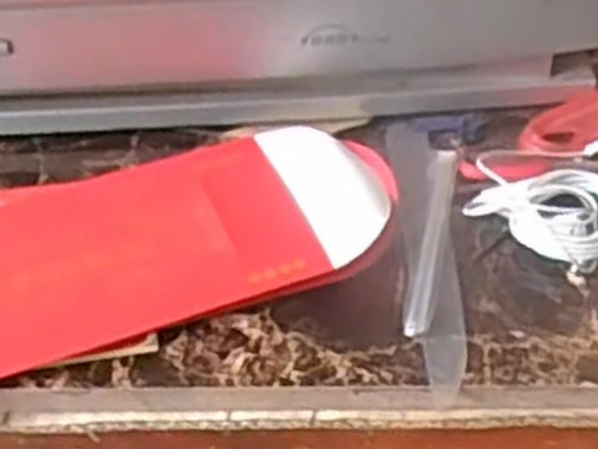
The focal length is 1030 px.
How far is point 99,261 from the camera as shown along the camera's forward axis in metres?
0.37

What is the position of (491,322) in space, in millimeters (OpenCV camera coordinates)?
(67, 34, 356)

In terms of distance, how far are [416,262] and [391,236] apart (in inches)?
0.72

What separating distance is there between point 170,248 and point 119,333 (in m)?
0.04

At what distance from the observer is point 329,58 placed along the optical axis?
428mm

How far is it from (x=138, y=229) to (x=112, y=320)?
4.5cm

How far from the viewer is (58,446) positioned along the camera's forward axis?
42.3 centimetres

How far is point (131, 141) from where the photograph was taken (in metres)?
0.45

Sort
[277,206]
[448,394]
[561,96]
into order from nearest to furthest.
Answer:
1. [448,394]
2. [277,206]
3. [561,96]

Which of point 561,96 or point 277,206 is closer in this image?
point 277,206

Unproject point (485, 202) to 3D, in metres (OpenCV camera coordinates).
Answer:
(0.071, -0.008, 0.386)

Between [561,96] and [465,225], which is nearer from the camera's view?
[465,225]

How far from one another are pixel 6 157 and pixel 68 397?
140mm

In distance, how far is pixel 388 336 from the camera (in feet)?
1.16

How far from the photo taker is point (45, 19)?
414 millimetres

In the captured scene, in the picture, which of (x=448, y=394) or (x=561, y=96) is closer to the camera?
(x=448, y=394)

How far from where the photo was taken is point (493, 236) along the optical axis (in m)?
0.39

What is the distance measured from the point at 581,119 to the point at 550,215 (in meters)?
0.08

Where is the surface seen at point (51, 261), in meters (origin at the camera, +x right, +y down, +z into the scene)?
(-0.089, 0.013, 0.376)

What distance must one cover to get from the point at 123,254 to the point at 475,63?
6.66 inches

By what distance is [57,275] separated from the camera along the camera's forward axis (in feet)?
1.21

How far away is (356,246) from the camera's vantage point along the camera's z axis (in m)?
0.37

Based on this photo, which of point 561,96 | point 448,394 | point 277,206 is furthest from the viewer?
point 561,96
